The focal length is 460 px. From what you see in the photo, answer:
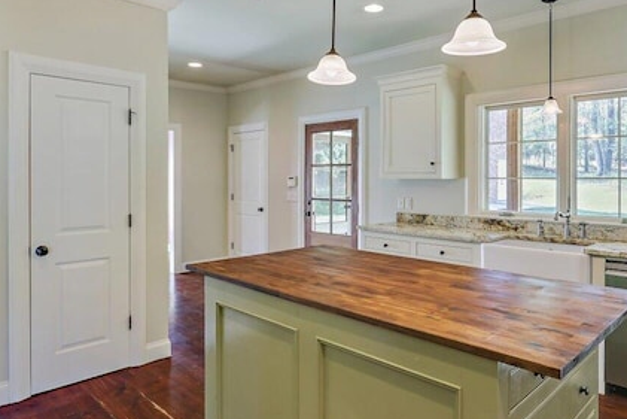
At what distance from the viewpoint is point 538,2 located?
3.24 meters

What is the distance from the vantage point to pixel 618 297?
63.0 inches

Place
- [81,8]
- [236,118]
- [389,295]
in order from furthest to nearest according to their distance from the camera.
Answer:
[236,118]
[81,8]
[389,295]

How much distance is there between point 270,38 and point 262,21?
465mm

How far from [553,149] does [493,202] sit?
2.13ft

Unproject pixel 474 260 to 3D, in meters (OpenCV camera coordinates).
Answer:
(1.20, 0.37, 3.38)

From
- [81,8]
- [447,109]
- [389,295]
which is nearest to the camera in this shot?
[389,295]

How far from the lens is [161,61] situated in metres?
3.43

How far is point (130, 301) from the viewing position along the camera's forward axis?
133 inches

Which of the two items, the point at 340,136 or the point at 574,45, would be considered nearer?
the point at 574,45

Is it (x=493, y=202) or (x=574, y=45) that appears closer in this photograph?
(x=574, y=45)

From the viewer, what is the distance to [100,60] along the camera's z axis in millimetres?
3147

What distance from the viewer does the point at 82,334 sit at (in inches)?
126

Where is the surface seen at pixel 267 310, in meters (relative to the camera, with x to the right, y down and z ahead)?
(-0.18, 0.41, 1.91)

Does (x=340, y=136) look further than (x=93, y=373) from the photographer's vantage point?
Yes

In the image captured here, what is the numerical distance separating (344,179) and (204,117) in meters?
2.56

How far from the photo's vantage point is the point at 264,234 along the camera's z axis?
6.12 meters

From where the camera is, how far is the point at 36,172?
2.94m

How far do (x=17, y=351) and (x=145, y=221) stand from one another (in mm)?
1065

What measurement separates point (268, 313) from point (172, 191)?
15.9 ft

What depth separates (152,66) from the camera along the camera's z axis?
3.39 m

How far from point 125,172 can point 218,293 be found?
156cm

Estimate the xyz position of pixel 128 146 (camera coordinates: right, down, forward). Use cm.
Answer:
(-129, -45, 331)
